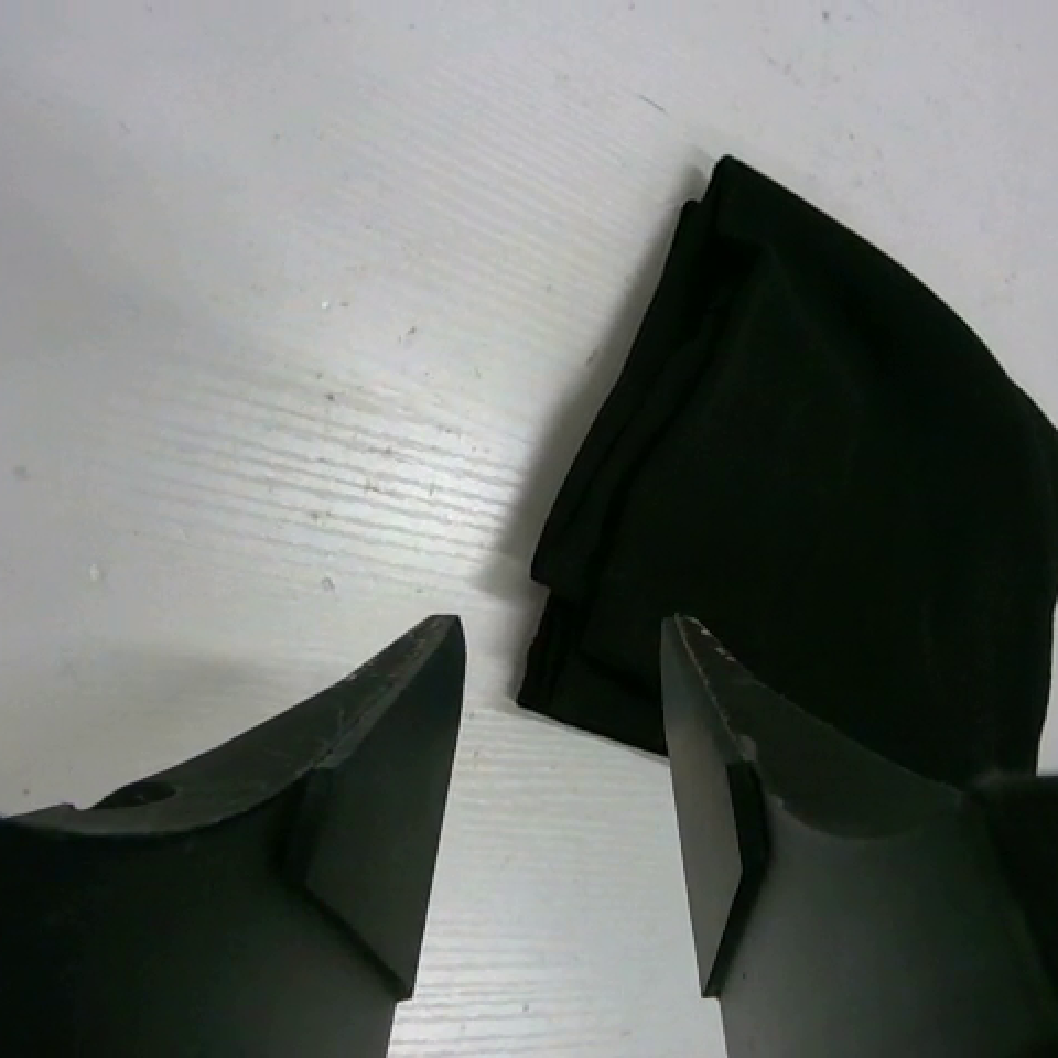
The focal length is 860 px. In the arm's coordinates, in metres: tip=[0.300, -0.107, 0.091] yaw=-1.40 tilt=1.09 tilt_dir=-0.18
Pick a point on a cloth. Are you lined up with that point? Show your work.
Cloth: pixel (814, 472)
Spot straight below the gripper: (392, 633)
Gap right in the image ≈ 0.142 m
Gap up in the image ≈ 0.054 m
Image right, in the arm's axes = (cos(yaw), sin(yaw)) = (cos(-1.40), sin(-1.40)) = (0.170, -0.985)
Image up, in the arm's axes = (-sin(yaw), cos(yaw)) = (0.985, 0.170)
Move = gap right × image right + gap up × image up = 0.142 × (0.170, -0.985) + 0.054 × (0.985, 0.170) = (0.077, -0.131) m
Goal = tip + move = (0.300, -0.107) + (0.077, -0.131) = (0.377, -0.238) m
Distance to move = √(0.077² + (-0.131)²) = 0.152 m
Lined up (within 0.02 m)? 0.152 ≥ 0.02, so no
